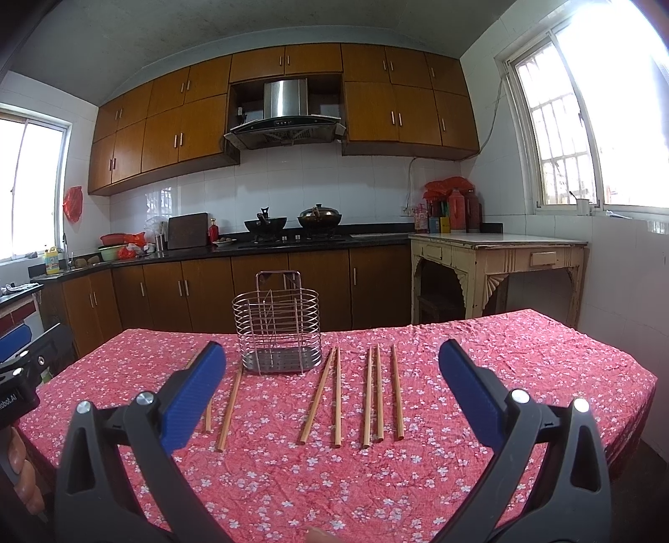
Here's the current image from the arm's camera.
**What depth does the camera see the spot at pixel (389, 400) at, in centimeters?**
33.2 centimeters

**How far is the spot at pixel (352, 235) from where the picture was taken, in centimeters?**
199.4 centimeters

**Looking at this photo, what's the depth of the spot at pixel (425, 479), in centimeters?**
18.6 centimeters

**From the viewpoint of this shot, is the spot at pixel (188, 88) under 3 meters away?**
yep

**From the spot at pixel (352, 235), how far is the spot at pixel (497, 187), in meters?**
1.230 meters

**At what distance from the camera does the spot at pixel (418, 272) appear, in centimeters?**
151.0 centimeters

